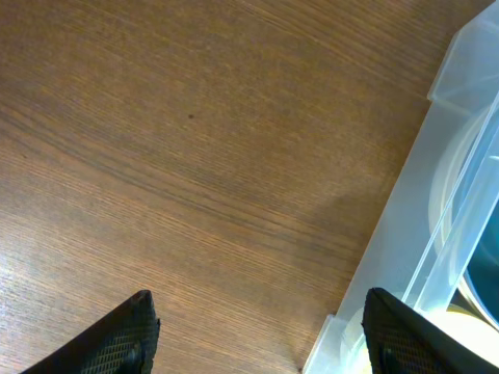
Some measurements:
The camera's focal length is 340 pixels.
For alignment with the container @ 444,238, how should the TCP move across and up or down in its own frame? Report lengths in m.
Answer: The gripper should go 0.094 m right and 0.029 m down.
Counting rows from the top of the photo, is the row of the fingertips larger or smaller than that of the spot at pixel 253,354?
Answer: The row number is smaller for the fingertips.
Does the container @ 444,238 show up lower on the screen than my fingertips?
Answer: No.
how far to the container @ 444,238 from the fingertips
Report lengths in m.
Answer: 0.124 m, roughly.
